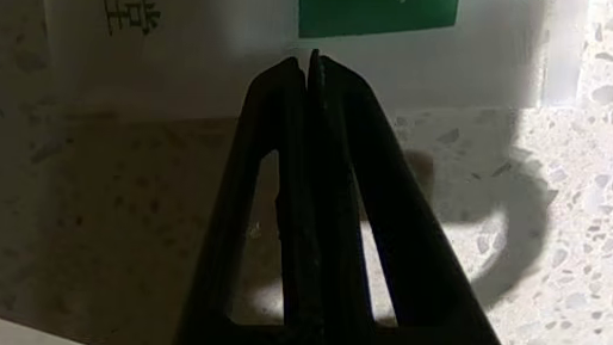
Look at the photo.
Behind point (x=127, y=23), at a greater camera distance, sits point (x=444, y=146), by 28 mm.
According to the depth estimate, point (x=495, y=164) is 164 mm from the camera.
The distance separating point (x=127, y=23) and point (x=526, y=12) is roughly 73 mm.
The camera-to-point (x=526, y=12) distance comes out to 146 mm.
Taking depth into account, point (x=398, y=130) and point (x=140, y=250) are 61 mm apart.
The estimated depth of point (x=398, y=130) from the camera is 159 mm.
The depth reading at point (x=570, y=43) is 150 mm.
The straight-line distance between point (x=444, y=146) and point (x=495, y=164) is 12 mm.
